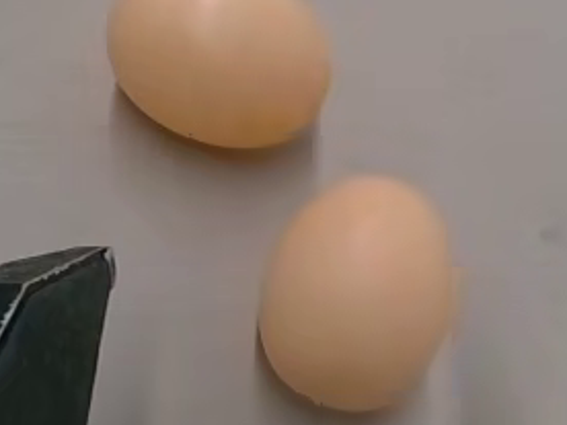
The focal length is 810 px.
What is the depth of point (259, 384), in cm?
15.7
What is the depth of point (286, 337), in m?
0.148
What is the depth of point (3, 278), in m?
0.079
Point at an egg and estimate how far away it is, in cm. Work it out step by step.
Location: (218, 50)
Opposite edges: (112, 9), (325, 94)
Apparent size = sqrt((325 - 112)^2 + (94 - 9)^2) = 229 px
Actual size: about 4.6 cm
Depth = focal length * actual size / apparent size = 810 * 4.6 / 229 = 16.3 cm
